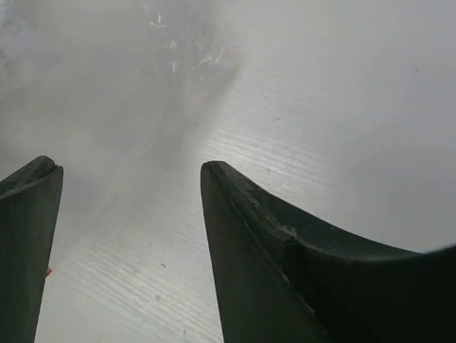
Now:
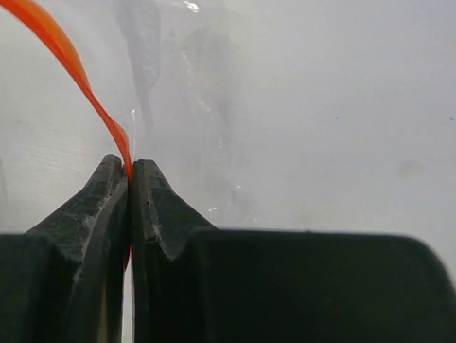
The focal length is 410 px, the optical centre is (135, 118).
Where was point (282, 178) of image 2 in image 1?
[341, 128]
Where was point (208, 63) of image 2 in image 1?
[277, 7]
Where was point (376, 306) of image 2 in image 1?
on the gripper
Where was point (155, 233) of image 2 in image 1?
on the gripper
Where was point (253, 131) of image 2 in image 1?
[315, 78]
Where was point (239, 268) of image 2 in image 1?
on the gripper
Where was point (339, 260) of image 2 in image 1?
on the gripper
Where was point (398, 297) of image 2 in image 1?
on the gripper
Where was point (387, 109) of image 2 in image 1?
out of view
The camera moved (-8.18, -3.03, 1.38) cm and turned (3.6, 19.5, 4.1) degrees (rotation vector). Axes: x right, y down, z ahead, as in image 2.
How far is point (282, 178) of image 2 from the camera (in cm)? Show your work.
Match in image 1: (341, 128)
Lens distortion: small
Without the rotation = (341, 128) rotated by (-3.6, -19.5, -4.1) degrees = (188, 143)
Disparity in x = 188 - 282 = -94 px
Pixels from centre = 188 - 135 = 53 px
Depth = (focal length * move right - pixels from centre * move ahead) / disparity = (410 * (-8.18) - 53 * 1.38) / (-94) = (-3353.8 - 73.14) / (-94) = -3426.94 / (-94) = 36.5 cm
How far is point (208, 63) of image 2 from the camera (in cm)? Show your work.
Match in image 1: (277, 7)
Lens distortion: small
Without the rotation = (277, 7) rotated by (-3.6, -19.5, -4.1) degrees = (125, 35)
Disparity in x = 125 - 208 = -83 px
Pixels from centre = 125 - 135 = -10 px
Depth = (focal length * move right - pixels from centre * move ahead) / disparity = (410 * (-8.18) - (-10) * 1.38) / (-83) = (-3353.8 - (-13.8)) / (-83) = -3340 / (-83) = 40.2 cm
